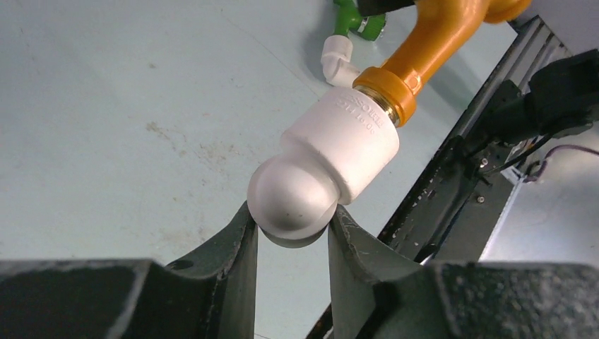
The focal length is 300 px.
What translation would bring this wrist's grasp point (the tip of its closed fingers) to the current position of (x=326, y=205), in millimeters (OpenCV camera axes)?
(11, -6, -45)

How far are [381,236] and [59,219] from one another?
1.101ft

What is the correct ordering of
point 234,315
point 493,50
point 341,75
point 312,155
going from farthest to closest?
point 493,50 > point 341,75 > point 312,155 > point 234,315

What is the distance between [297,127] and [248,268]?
0.167 feet

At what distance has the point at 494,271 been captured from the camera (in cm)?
3.3

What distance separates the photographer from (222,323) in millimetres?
67

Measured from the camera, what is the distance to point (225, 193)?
32.1 centimetres

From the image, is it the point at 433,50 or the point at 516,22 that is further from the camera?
the point at 516,22

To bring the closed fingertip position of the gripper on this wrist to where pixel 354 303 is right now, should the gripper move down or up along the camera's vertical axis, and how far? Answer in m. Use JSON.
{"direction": "down", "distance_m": 0.017}

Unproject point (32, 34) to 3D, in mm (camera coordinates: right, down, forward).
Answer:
(-268, -135, 299)

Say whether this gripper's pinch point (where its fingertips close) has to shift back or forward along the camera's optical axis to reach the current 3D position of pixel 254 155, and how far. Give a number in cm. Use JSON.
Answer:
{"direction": "forward", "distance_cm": 19.3}

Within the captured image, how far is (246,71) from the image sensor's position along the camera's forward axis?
1.200 ft

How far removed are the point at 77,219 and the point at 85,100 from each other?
11.8 cm

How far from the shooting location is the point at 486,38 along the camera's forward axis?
536 mm

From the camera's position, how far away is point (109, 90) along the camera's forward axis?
30.9cm

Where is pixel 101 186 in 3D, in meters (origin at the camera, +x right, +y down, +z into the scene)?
(-0.190, 0.015, 0.285)

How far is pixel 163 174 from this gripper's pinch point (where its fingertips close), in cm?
20.9

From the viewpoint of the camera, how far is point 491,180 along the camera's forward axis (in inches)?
17.45

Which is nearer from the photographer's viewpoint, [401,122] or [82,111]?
[401,122]

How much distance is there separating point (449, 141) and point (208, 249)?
43.9cm

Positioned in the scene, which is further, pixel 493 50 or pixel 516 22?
pixel 516 22

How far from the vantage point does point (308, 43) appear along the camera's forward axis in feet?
1.332

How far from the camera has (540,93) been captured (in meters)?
0.378

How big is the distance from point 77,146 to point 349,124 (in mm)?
294

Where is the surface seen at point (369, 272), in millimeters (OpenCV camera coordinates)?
(15, 23, 68)

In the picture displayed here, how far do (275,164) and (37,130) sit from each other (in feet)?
0.971

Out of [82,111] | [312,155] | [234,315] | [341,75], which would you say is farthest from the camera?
[341,75]
